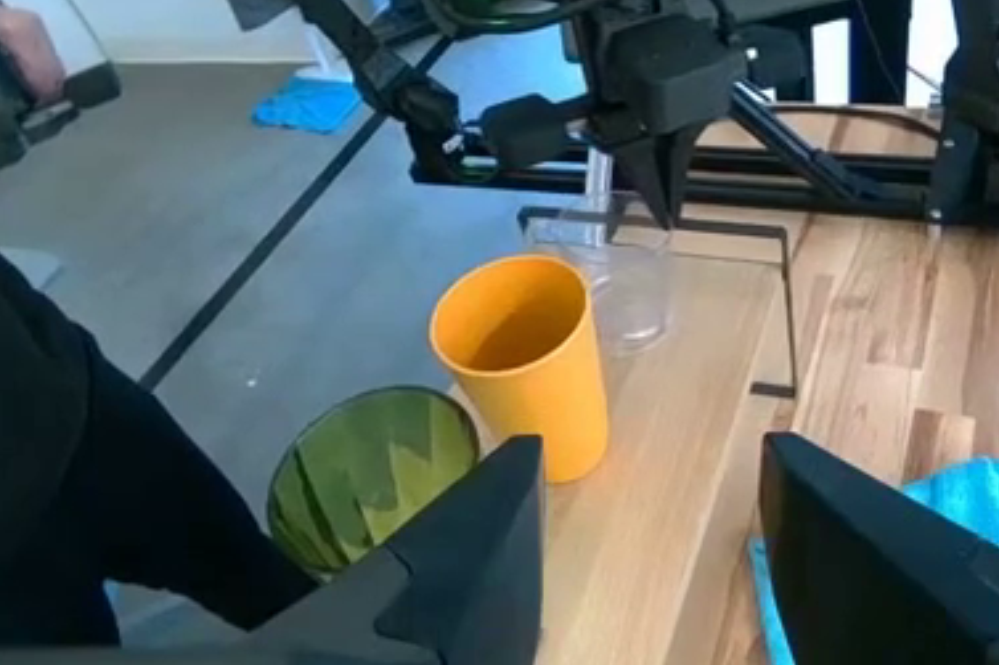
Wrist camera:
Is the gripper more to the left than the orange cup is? Nope.
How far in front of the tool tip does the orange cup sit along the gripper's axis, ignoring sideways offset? 14.2 inches.
